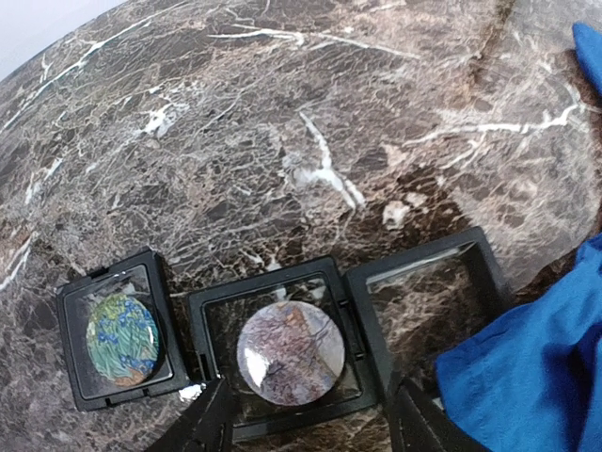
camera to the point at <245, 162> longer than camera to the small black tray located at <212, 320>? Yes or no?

yes

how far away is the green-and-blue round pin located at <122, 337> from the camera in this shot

129 millimetres

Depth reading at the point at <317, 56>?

210 millimetres

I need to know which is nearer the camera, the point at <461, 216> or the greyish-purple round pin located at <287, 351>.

the greyish-purple round pin located at <287, 351>

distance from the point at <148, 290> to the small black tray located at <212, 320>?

35 millimetres

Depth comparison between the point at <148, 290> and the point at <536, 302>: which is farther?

the point at <148, 290>

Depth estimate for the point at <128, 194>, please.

175 millimetres

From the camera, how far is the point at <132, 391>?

124 millimetres

